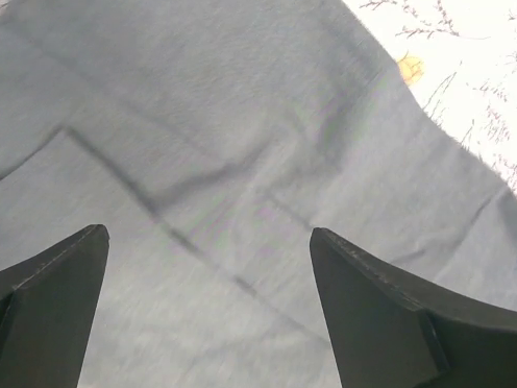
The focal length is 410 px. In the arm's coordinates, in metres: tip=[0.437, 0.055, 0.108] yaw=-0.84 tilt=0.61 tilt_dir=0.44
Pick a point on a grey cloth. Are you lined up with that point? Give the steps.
Grey cloth: pixel (174, 89)
Spot straight below the gripper: (179, 172)
Error right in the image ≈ -0.002 m
Error up in the image ≈ 0.046 m
Image right, in the arm's axes = (cos(yaw), sin(yaw)) = (cos(-0.84), sin(-0.84)) = (0.667, -0.745)
Image up, in the arm's axes = (-sin(yaw), cos(yaw)) = (0.745, 0.667)
Move = error right · image right + error up · image up = -0.002 · (0.667, -0.745) + 0.046 · (0.745, 0.667) = (0.033, 0.032) m
Goal = tip + move = (0.437, 0.055) + (0.033, 0.032) = (0.470, 0.087) m
Length of the move = √(0.033² + 0.032²) = 0.046 m
Lined up (within 0.02 m)? 0.046 ≥ 0.02, so no
